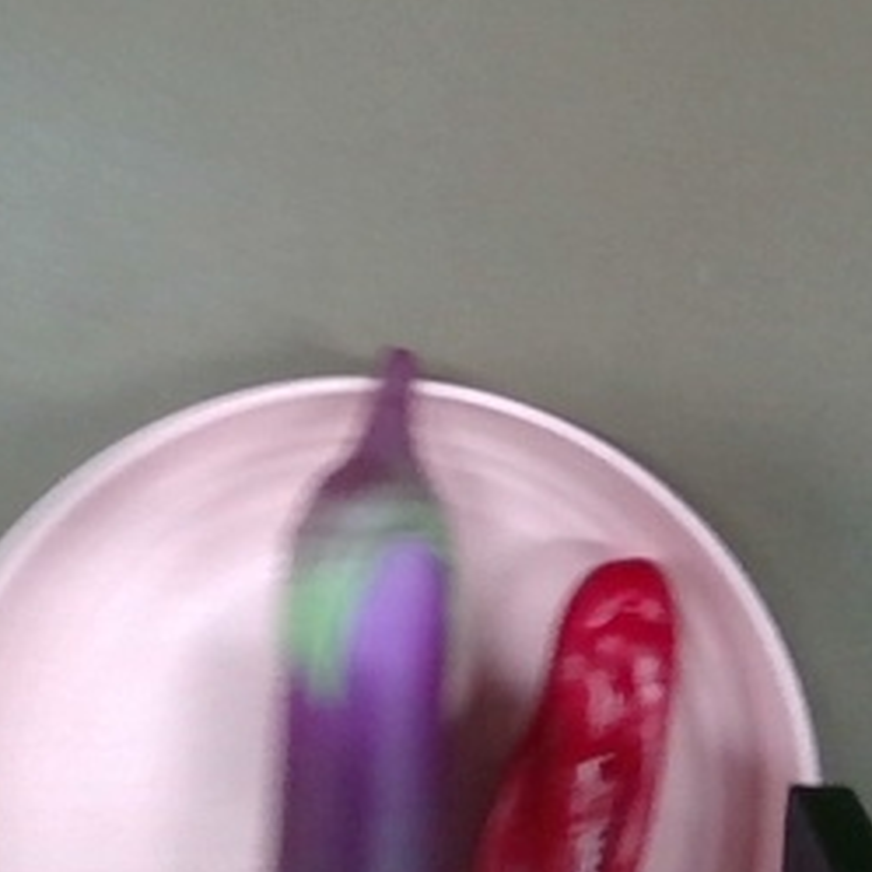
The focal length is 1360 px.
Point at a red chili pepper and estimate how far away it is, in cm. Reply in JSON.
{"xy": [569, 859], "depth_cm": 27.7}
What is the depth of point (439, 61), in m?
0.324
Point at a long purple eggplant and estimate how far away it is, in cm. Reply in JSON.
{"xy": [362, 838], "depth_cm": 26.5}
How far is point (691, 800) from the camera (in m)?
0.312
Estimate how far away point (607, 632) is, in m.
0.290
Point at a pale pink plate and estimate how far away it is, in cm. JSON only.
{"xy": [96, 681], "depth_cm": 30.9}
